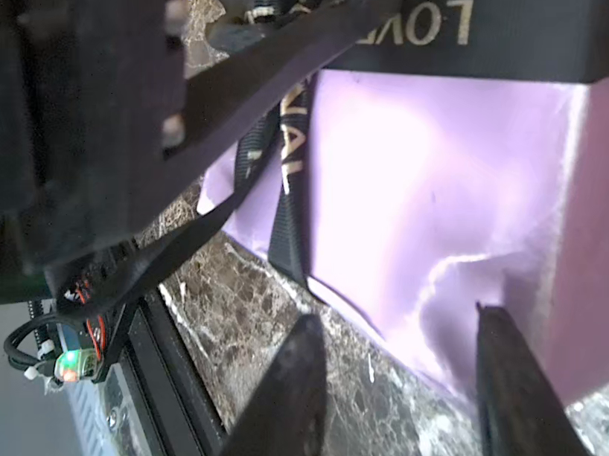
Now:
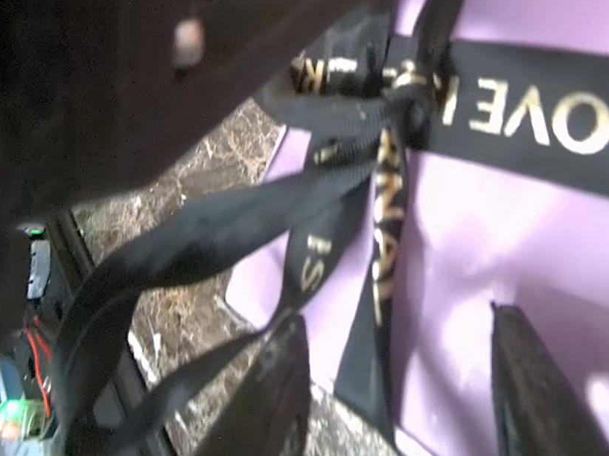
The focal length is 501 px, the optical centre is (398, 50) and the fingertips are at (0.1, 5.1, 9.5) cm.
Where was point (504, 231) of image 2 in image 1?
[378, 115]
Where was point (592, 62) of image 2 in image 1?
out of view
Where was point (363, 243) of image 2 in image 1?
[279, 143]
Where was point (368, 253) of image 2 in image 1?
[281, 146]
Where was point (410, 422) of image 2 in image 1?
[318, 271]
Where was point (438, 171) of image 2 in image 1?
[332, 82]
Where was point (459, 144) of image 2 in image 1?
[347, 59]
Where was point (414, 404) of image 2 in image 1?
[321, 256]
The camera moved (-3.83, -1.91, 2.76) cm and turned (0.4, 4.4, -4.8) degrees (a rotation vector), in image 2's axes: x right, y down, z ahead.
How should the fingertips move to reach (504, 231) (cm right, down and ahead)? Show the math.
In image 1: (378, 115)
Lens distortion: small
With the camera's turn undone = (378, 115) rotated by (-0.4, -4.4, 4.8) degrees = (334, 115)
Disparity in x = 334 − 504 = -170 px
Pixels from centre = 334 − 398 = -64 px
Depth = (focal length × move right − pixels from centre × move ahead) / disparity = (501 × (-3.83) − (-64) × 2.76) / (-170) = (-1918.83 − (-176.64)) / (-170) = -1742.19 / (-170) = 10.2 cm
Right of the camera ≈ 2.2 cm
Down from the camera ≈ 3.4 cm
Offset = (right, down, depth) − fingertips = (2.2, 3.4, 10.2) − (0.1, 5.1, 9.5) = (2.1, -1.7, 0.7) cm
Is that point where the fingertips would close? maybe
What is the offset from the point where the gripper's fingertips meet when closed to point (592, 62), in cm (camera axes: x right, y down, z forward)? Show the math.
In image 1: out of view, so can't triangulate
Estimated depth ≈ 9.8 cm
Right of the camera = (x − centre x) × depth / focal length = (592 − 398) × 9.8 / 501 = 3.8 cm
Down from the camera = (y − centre y) × depth / focal length = (62 − 50) × 9.8 / 501 = 0.2 cm
Offset = (right, down, depth) − fingertips = (3.8, 0.2, 9.8) − (0.1, 5.1, 9.5) = (3.7, -4.9, 0.3) cm
Is that point where the fingertips would close? no
